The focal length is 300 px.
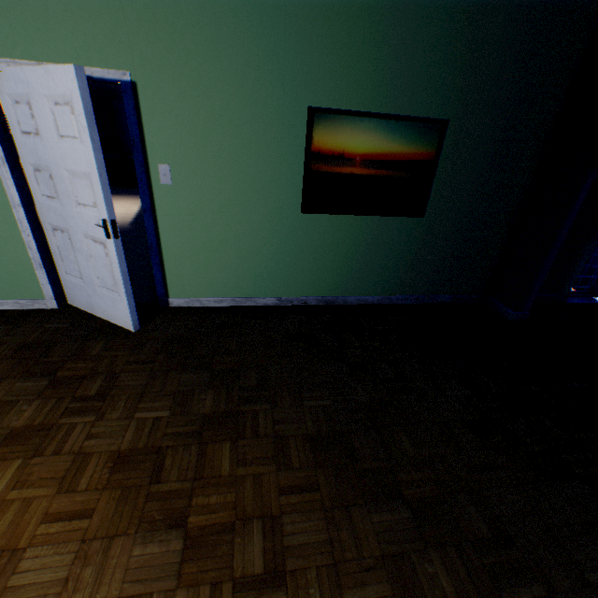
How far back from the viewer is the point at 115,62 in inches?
97.5

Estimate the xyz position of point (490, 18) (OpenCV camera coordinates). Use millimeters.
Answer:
(1735, -2549, 2715)

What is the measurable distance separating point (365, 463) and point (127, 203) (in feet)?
29.6

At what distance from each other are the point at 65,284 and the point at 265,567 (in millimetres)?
3404

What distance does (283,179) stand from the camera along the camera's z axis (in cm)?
310

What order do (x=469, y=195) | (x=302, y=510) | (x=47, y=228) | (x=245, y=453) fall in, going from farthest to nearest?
(x=469, y=195)
(x=47, y=228)
(x=245, y=453)
(x=302, y=510)

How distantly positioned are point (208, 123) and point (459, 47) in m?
2.44

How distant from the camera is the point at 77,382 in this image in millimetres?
2428

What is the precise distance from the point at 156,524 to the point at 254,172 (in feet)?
9.46

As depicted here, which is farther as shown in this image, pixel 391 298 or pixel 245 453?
pixel 391 298

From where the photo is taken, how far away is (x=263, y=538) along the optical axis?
1567mm

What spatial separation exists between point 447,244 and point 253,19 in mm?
3040

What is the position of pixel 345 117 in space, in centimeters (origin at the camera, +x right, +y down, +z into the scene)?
(45, -177, 291)

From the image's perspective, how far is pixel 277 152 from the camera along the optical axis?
2.97m

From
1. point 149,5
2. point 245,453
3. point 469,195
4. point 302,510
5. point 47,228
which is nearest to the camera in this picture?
point 302,510

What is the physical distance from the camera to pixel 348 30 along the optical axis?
8.55ft

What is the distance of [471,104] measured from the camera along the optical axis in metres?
3.03

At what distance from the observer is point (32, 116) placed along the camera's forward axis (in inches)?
97.1

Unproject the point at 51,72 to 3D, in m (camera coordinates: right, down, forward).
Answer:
(-1.79, -1.64, 2.16)

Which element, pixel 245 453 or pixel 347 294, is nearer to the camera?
pixel 245 453

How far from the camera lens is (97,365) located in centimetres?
261

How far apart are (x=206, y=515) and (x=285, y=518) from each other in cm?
44

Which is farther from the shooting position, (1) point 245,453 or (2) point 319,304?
(2) point 319,304
